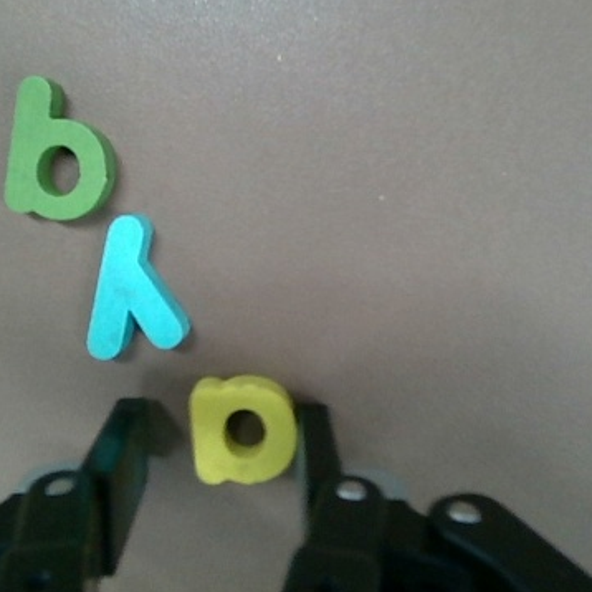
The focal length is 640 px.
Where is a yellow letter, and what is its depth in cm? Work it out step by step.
Pixel: (222, 460)
Opposite edges: (241, 376), (246, 483)
Span in the image = sqrt((246 - 241)^2 + (483 - 376)^2) = 107 px
True span ≈ 2.5 cm
Depth = focal length * true span / span in the image = 640 * 2.5 / 107 = 15.0 cm
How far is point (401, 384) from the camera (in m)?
0.15
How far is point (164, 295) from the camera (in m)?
0.15
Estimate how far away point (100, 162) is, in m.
0.15
